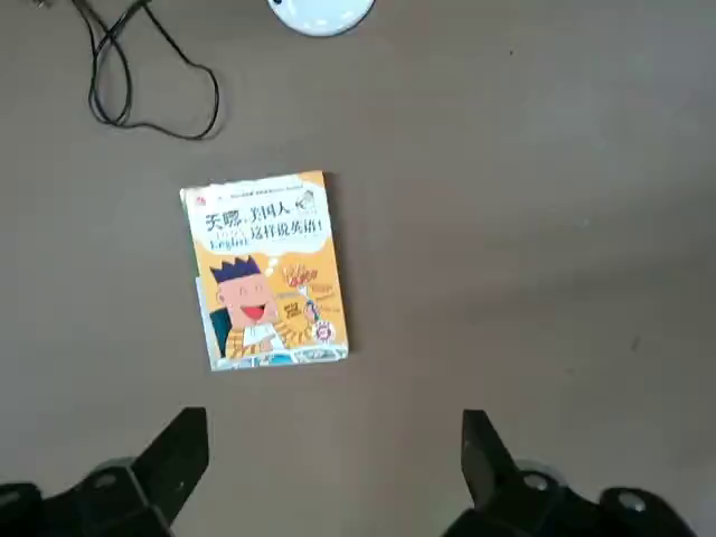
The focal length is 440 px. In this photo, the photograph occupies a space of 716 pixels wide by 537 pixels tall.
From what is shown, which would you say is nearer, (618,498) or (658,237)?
(618,498)

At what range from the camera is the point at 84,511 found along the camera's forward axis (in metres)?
0.086

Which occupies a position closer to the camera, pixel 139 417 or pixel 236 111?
pixel 236 111

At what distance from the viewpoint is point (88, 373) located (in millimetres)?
603

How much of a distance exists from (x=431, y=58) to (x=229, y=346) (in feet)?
1.426

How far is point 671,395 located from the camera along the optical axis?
22.25 inches

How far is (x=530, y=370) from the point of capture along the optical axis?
56.9 centimetres

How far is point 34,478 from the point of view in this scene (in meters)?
0.633

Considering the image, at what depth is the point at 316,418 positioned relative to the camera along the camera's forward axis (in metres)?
0.595

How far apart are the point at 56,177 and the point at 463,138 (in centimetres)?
52.7

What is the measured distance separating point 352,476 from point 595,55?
62.1 cm

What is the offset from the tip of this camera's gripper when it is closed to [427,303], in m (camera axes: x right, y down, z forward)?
(0.096, -0.013, 0.406)

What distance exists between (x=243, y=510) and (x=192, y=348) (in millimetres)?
251

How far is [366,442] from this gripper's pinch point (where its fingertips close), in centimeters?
47.7

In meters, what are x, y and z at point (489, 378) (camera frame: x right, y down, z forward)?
(0.172, 0.138, 0.574)

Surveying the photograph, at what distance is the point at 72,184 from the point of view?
563mm

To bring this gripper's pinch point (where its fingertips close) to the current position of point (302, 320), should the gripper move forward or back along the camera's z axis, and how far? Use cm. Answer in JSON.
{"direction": "forward", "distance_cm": 39.2}

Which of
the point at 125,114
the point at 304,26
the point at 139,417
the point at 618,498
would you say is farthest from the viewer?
the point at 139,417

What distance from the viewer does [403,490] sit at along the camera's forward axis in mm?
606

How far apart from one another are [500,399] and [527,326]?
10.6cm

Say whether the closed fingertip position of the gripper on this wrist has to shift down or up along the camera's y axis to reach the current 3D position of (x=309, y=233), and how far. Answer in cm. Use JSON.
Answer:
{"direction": "up", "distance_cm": 10.1}

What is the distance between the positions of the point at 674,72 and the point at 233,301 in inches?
23.50

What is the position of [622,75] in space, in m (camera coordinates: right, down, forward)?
(0.311, -0.236, 0.509)

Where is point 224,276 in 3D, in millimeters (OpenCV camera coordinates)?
(-170, 3, 544)

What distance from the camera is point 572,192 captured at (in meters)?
0.532

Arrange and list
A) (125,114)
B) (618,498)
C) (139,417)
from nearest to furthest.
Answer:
(618,498) < (125,114) < (139,417)
